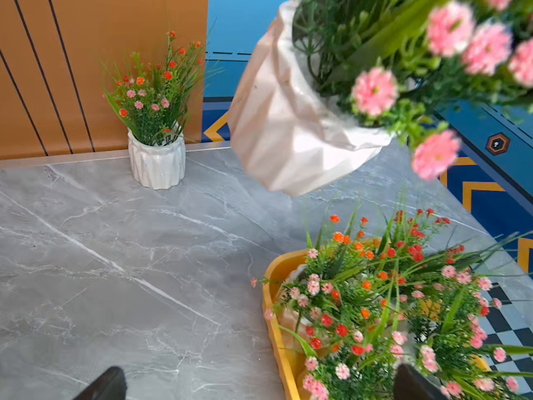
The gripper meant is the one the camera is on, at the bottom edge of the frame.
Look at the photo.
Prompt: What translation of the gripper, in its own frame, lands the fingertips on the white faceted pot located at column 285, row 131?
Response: 0.5in to the right, 2.5in up and 3.4in forward

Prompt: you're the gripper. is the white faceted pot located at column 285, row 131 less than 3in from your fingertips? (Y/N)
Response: N

